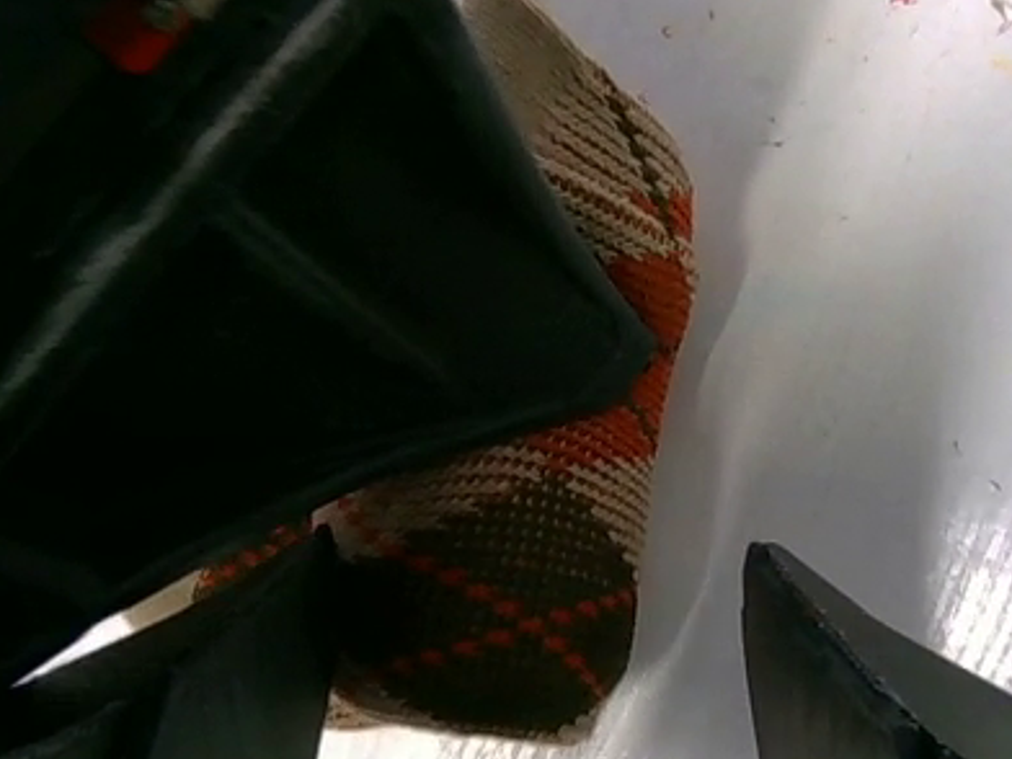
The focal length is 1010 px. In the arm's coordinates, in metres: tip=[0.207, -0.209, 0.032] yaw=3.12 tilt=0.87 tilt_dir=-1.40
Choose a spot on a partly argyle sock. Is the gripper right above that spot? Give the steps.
Partly argyle sock: pixel (491, 589)
Where the gripper would land: (542, 562)
Gap right in the picture ≈ -0.002 m
Gap up in the picture ≈ -0.002 m
Picture right, in the arm's axes = (cos(yaw), sin(yaw)) = (cos(3.12), sin(3.12)) = (-1.000, 0.022)
Picture up, in the arm's axes = (-sin(yaw), cos(yaw)) = (-0.022, -1.000)
Move = gap right * picture right + gap up * picture up = -0.002 * (-1.000, 0.022) + (-0.002) * (-0.022, -1.000) = (0.002, 0.002) m
Target = tip + move = (0.207, -0.209) + (0.002, 0.002) = (0.209, -0.207) m
Length of the move = sqrt(0.002^2 + 0.002^2) = 0.003 m
Lined up (within 0.02 m)? 0.003 < 0.02, so yes
